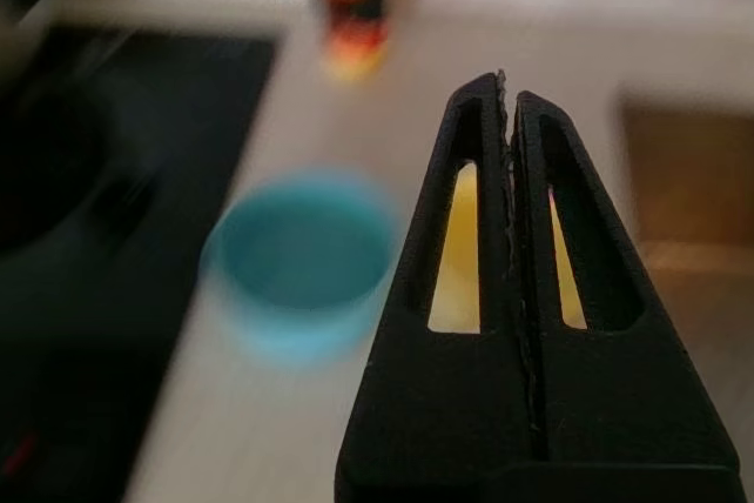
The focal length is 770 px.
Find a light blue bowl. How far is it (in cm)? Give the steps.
Pixel: (302, 246)
Edge pixels: (271, 183), (349, 347)
Span in the image = √((349 - 271)² + (347 - 183)²) = 182 px
True span ≈ 11.7 cm
Distance = focal length × true span / span in the image = 770 × 11.7 / 182 = 49.5 cm
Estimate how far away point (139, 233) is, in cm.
52.7
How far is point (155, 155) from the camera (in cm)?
57.5
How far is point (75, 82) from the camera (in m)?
0.62
